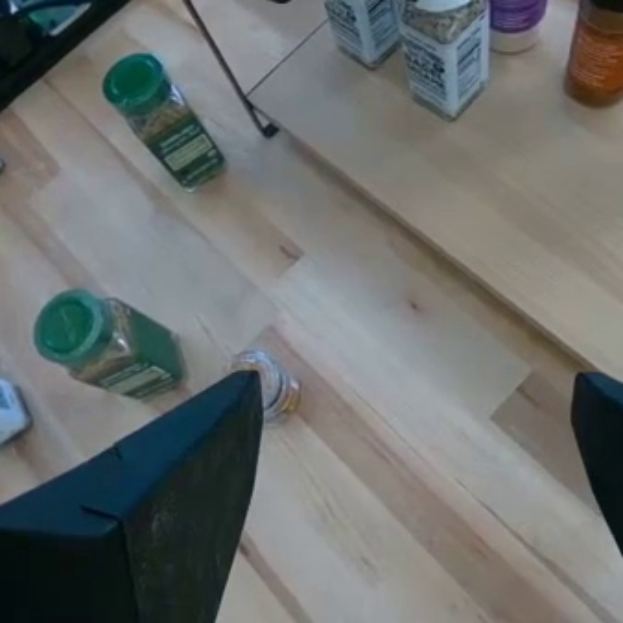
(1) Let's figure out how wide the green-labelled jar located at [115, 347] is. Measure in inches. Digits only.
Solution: 2.1
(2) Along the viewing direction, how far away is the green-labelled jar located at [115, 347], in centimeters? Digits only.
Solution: 35.2
